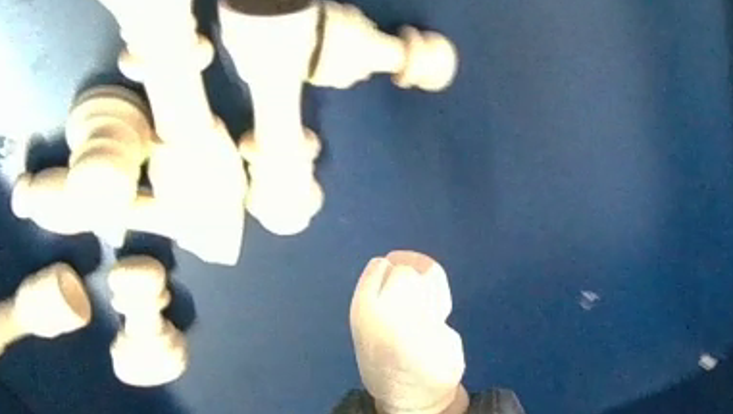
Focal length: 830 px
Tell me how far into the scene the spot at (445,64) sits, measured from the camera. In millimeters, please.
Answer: Somewhere near 166 millimeters.
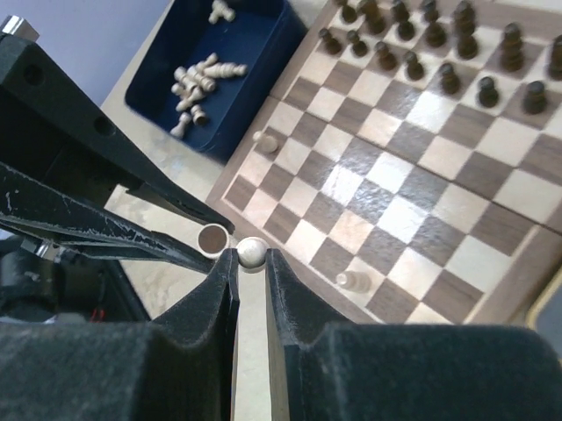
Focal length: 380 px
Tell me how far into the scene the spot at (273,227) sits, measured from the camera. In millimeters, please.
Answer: Somewhere near 366 millimeters.
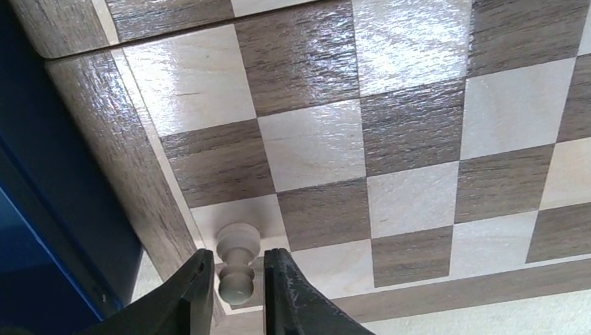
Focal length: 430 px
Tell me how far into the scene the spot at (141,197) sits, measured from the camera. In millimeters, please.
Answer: Somewhere near 142 millimeters.
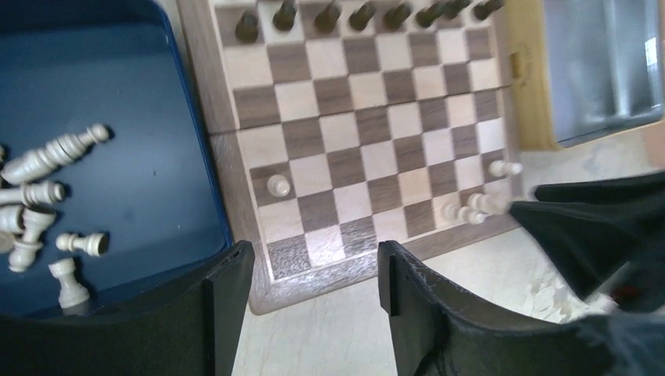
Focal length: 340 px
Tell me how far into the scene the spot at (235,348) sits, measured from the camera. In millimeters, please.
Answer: Somewhere near 118 millimeters.
